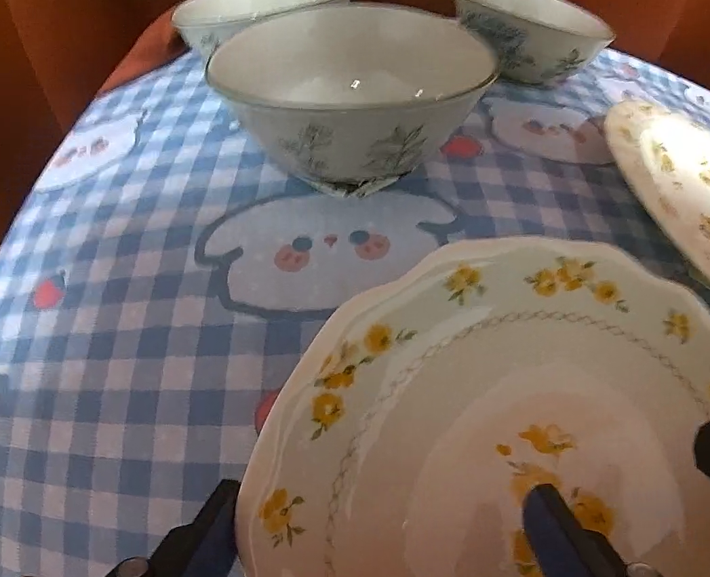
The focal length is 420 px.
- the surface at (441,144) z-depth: 6.9 in
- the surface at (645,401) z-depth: 5.2 in
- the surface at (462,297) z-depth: 5.5 in
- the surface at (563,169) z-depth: 9.1 in
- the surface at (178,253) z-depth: 7.6 in
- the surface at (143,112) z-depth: 10.9 in
